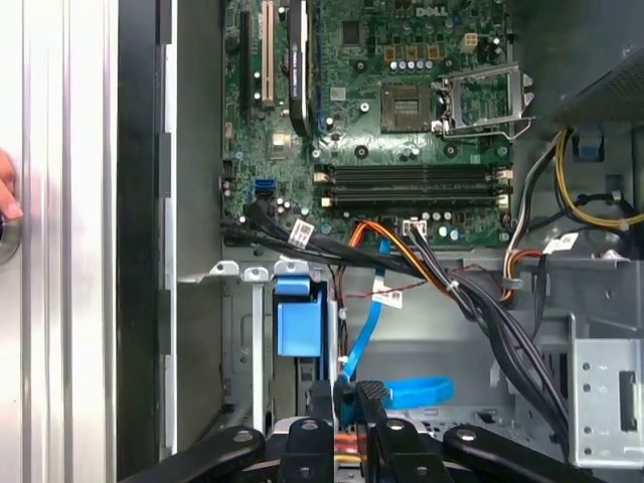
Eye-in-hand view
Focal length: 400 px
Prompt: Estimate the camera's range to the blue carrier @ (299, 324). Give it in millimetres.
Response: 199 millimetres

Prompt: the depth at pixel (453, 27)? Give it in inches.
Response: 13.3 inches

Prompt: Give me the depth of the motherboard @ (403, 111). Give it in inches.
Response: 13.3 inches

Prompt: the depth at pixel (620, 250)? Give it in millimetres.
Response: 313 millimetres

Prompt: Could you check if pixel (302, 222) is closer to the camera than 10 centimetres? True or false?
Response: false

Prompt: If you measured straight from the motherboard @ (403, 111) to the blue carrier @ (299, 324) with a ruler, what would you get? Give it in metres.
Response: 0.223 metres

